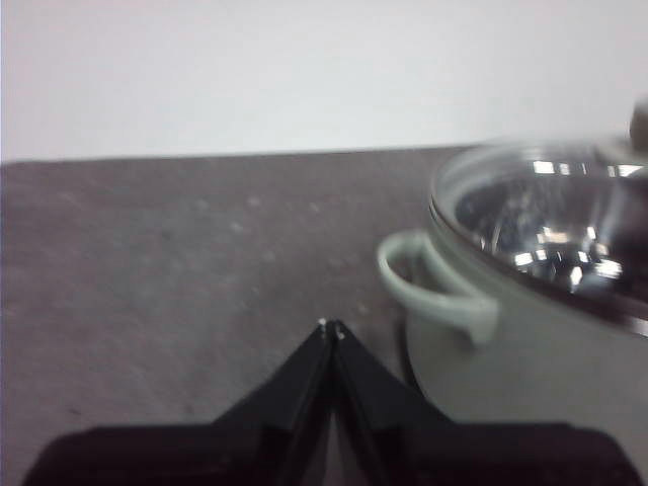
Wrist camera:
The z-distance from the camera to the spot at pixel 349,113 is 0.76 metres.
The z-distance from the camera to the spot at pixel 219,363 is 0.34 metres.
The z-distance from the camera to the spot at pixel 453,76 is 0.75 metres.
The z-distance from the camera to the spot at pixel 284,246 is 0.50 metres.
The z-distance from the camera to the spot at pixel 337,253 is 0.49 metres.
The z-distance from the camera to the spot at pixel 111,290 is 0.43 metres.
